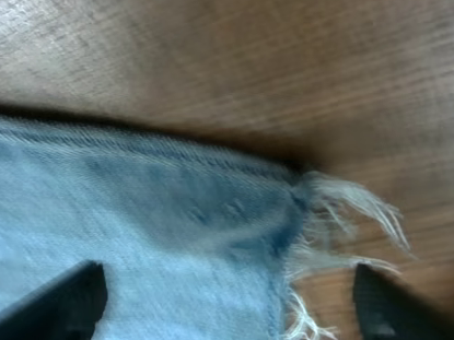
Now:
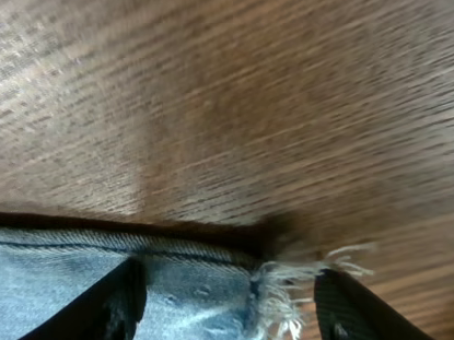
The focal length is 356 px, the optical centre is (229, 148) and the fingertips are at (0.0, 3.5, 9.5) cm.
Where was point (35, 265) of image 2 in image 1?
[51, 161]
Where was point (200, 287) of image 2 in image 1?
[228, 200]
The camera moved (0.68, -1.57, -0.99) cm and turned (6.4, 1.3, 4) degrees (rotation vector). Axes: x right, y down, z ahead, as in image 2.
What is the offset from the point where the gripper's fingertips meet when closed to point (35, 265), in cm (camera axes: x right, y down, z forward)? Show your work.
Match in image 1: (51, 161)
Lens distortion: small
Corrected for the turn = (51, 161) rotated by (-6.4, -1.3, -4) degrees = (41, 215)
Parallax in y = 215 - 265 = -50 px
Pixels from centre = 215 - 148 = 67 px
Depth = (focal length · move down - pixels from centre · move ahead) / parallax = (356 · (-1.57) - 67 · (-0.99)) / (-50) = (-558.92 - (-66.33)) / (-50) = -492.59 / (-50) = 9.9 cm
Right of the camera = (x - centre x) · depth / focal length = (35 - 229) · 9.9 / 356 = -5.4 cm
Down from the camera = (y - centre y) · depth / focal length = (265 - 148) · 9.9 / 356 = 3.3 cm
From the fingertips = (right, down, depth) - fingertips = (-5.4, 3.3, 9.9) - (0.0, 3.5, 9.5) = (-5.4, -0.2, 0.4) cm
Between the fingers? no
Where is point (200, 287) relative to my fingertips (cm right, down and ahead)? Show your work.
Match in image 1: (228, 200)
Lens distortion: small
Corrected for the turn = (228, 200) rotated by (-6.4, -1.3, -4) degrees = (225, 242)
Parallax in y = 242 - 287 = -45 px
Pixels from centre = 242 - 148 = 94 px
Depth = (focal length · move down - pixels from centre · move ahead) / parallax = (356 · (-1.57) - 94 · (-0.99)) / (-45) = (-558.92 - (-93.06)) / (-45) = -465.86 / (-45) = 10.4 cm
Right of the camera = (x - centre x) · depth / focal length = (200 - 229) · 10.4 / 356 = -0.8 cm
Down from the camera = (y - centre y) · depth / focal length = (287 - 148) · 10.4 / 356 = 4.1 cm
From the fingertips = (right, down, depth) - fingertips = (-0.8, 4.1, 10.4) - (0.0, 3.5, 9.5) = (-0.8, 0.6, 0.9) cm
Between the fingers? maybe
